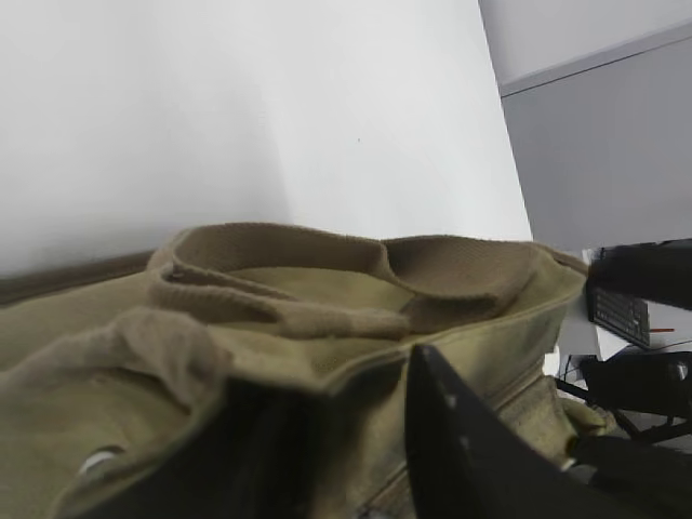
Operator: Find the depth of the spot at (260, 127).
Robot: 0.374 meters.
Operator: The spot at (670, 173) to the spot at (260, 127), how far?
Robot: 1.271 meters.
Operator: What's the depth to the spot at (397, 191)?
Robot: 0.491 meters.
Operator: How far apart, point to point, are the spot at (667, 181) and the spot at (397, 191)?
Robot: 1.115 meters.
Operator: I need to know which of the spot at (670, 173) and the spot at (437, 57) is farther from the camera.
Robot: The spot at (670, 173).
Operator: Which has the larger depth value, the spot at (116, 141) or the spot at (667, 181)?
Robot: The spot at (667, 181).
Operator: Let me know the depth of the spot at (476, 174).
Robot: 0.615 meters.
Operator: How far would I have to move to get from the spot at (437, 57) to the spot at (476, 174) in a straight line?
Robot: 0.137 meters.
